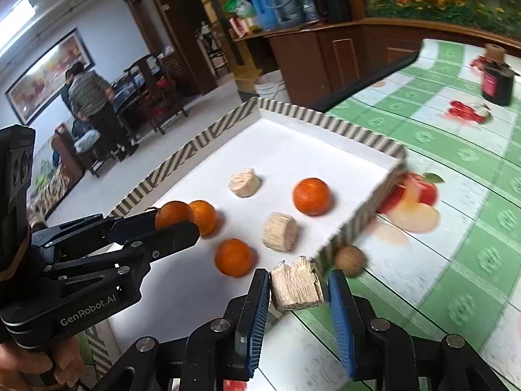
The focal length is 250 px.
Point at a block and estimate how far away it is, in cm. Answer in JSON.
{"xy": [297, 287], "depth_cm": 11.1}
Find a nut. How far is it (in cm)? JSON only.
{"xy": [350, 259], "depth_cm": 17.3}
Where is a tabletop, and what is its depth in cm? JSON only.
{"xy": [476, 234], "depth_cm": 16.8}
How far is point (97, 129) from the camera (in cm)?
245.7
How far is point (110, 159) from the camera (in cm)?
287.9
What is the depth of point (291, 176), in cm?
26.1
